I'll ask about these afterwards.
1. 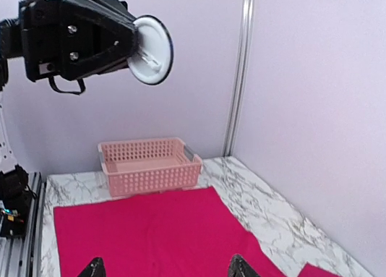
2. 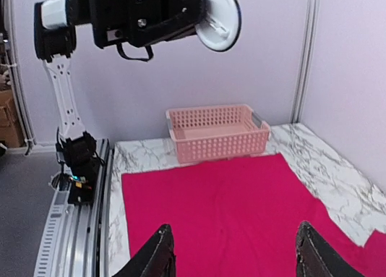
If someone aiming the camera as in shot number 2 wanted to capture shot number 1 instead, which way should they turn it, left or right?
right
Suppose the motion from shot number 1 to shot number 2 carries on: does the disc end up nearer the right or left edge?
right
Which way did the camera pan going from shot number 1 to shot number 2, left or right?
left
